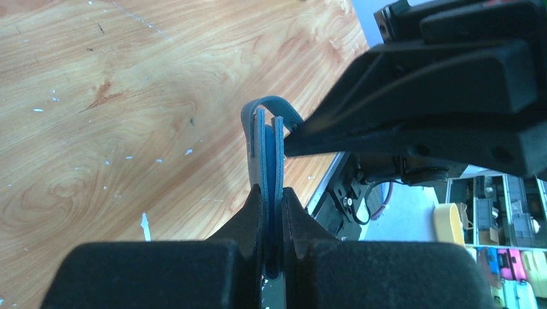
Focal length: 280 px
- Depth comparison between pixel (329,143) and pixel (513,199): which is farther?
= pixel (513,199)
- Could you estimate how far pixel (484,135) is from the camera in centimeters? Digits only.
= 10.3
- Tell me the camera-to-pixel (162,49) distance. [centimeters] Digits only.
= 21.9
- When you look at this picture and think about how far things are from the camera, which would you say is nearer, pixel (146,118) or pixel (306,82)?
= pixel (146,118)
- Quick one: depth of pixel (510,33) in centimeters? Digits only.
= 8.9
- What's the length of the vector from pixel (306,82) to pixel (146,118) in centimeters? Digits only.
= 22.6
